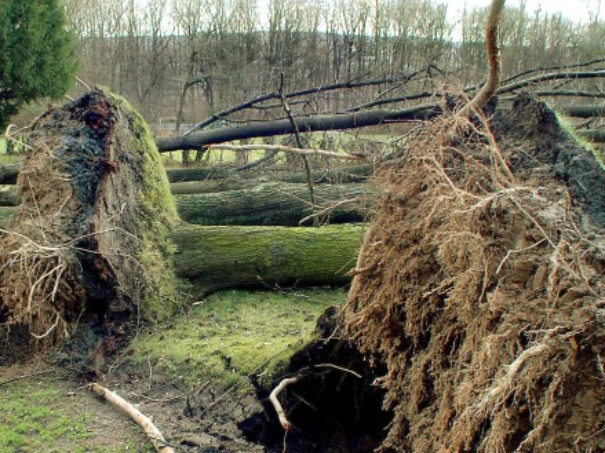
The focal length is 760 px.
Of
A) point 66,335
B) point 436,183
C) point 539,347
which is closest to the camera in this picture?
point 539,347

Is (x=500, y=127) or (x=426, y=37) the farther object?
(x=426, y=37)

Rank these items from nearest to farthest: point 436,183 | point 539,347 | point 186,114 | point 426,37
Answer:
1. point 539,347
2. point 436,183
3. point 426,37
4. point 186,114

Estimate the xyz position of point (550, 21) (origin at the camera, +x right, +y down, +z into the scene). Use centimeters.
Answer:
(510, -423, 1702)

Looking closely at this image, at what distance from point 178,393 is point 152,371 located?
49 cm

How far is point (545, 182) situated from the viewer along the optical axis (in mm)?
3637

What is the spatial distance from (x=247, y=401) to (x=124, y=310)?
2018mm

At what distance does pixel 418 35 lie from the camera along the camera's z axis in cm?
1892

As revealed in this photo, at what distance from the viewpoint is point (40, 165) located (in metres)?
6.84

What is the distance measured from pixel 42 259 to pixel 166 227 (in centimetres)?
174

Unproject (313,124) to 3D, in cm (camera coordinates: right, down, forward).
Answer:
(13, -135, 1044)

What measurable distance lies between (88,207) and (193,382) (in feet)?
6.88

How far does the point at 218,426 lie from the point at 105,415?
93 cm

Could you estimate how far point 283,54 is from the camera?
20.8m

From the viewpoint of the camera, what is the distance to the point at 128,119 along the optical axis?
7566mm

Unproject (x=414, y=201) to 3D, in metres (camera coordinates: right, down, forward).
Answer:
(0.59, -0.13, 4.24)

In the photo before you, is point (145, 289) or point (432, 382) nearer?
point (432, 382)

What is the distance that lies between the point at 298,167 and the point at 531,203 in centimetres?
867

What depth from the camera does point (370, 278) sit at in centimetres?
441

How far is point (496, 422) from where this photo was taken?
3119 mm

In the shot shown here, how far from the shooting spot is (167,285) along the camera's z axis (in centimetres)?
716

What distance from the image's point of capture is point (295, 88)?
19082mm
